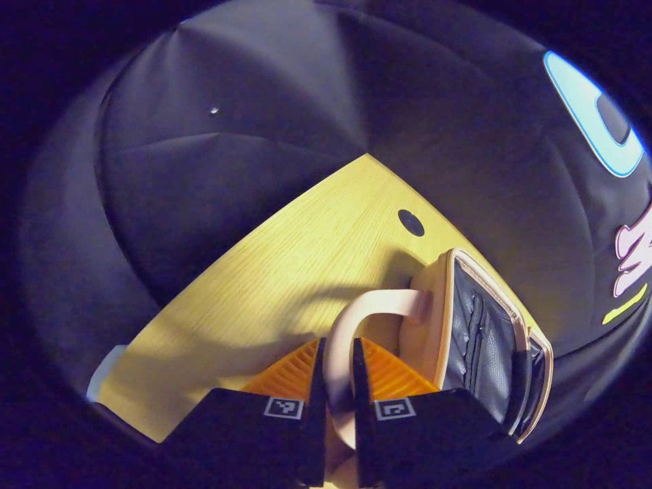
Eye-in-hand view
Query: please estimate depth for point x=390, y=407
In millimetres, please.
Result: 53
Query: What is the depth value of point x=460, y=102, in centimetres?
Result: 20.3
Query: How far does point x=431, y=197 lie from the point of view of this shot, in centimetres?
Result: 39.2
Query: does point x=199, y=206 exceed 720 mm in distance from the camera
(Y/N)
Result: N.
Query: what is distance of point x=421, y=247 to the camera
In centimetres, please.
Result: 29.5
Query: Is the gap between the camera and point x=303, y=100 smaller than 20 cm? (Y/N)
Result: N.
